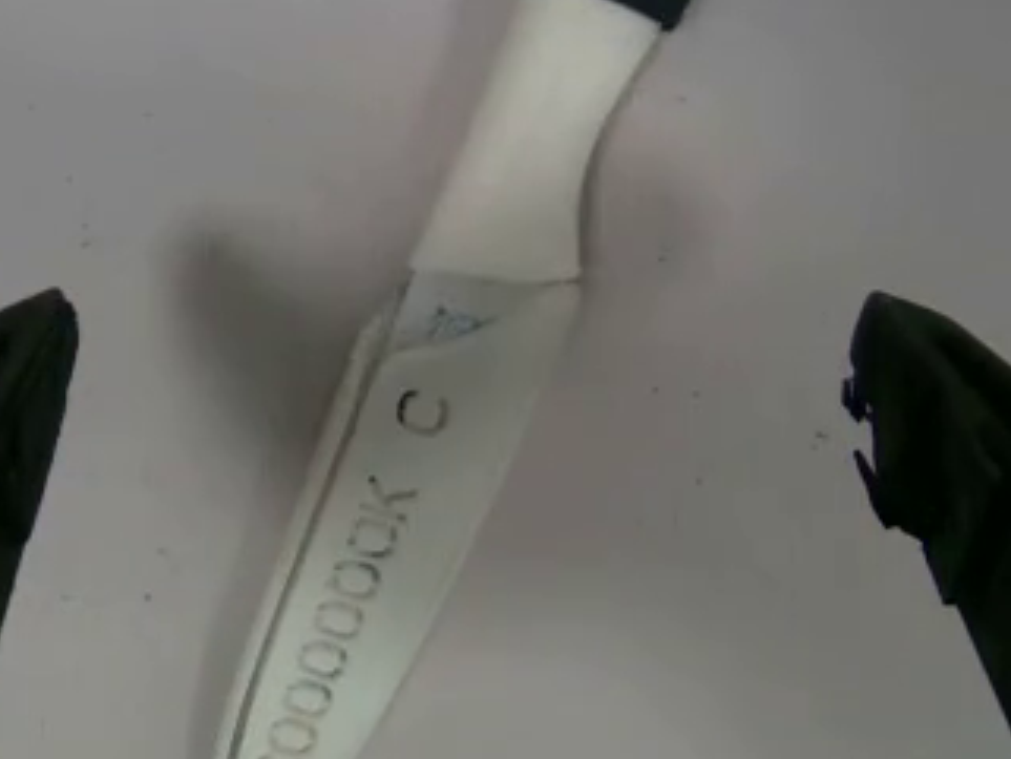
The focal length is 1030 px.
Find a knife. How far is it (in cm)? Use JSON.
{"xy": [458, 344], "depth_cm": 13.9}
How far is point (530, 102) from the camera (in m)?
0.13
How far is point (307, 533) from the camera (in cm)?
14.5
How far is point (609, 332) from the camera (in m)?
0.14
